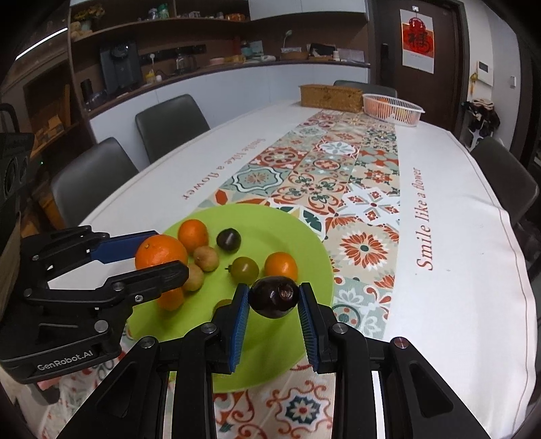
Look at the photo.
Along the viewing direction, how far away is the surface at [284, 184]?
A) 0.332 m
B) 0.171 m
A

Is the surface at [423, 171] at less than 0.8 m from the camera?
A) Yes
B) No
A

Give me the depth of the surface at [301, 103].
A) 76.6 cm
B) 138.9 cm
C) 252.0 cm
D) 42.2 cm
A

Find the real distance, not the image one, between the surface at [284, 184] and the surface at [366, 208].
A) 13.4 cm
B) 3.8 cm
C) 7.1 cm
A

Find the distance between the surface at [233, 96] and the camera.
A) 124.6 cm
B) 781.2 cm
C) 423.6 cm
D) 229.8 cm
A

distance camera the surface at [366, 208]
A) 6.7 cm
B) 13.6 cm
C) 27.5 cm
C

